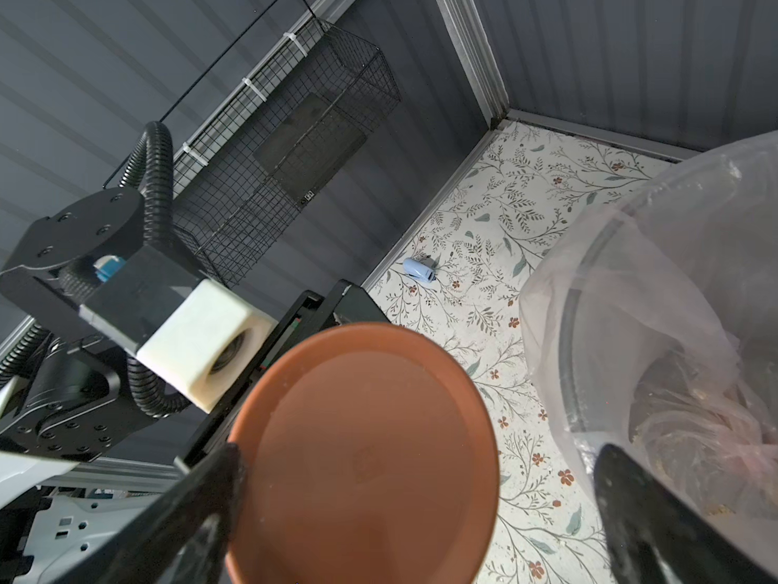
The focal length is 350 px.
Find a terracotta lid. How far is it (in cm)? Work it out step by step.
Position in the image: (362, 434)
Endpoints: (242, 453), (496, 453)
Size in the image = 496 - 242 = 254 px
Actual size: about 7.1 cm
Distance from the camera = focal length * actual size / size in the image = 350 * 7.1 / 254 = 9.8 cm
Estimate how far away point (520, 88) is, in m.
0.731
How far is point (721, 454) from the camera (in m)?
0.365
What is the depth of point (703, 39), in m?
0.418
